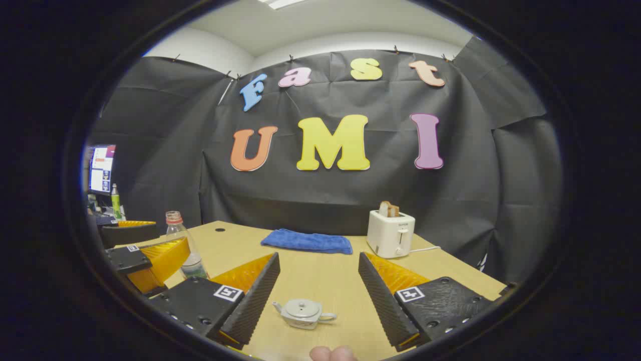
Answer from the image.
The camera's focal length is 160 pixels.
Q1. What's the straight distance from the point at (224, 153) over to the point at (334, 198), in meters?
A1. It's about 0.801 m.

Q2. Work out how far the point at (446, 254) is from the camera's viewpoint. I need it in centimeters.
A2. Approximately 41.5 cm.

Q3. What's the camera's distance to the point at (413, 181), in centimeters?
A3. That's 64.9 cm.

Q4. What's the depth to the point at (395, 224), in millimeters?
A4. 465 mm.

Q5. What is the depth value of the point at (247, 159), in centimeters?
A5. Estimated at 87.4 cm.

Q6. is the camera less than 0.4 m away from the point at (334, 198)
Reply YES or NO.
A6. NO

